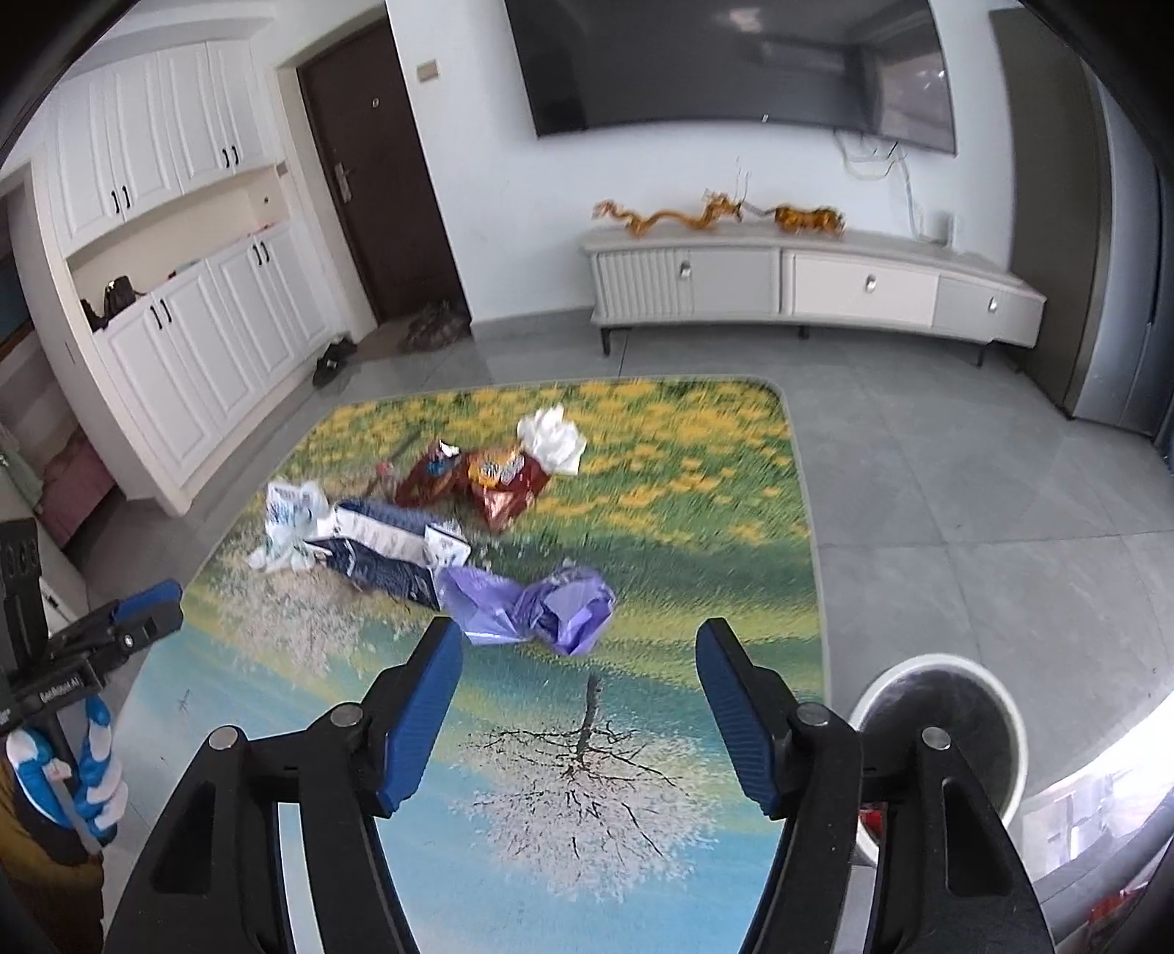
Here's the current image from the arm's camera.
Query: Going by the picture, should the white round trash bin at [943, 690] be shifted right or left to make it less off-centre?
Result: left
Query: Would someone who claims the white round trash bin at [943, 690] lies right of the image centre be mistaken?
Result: no
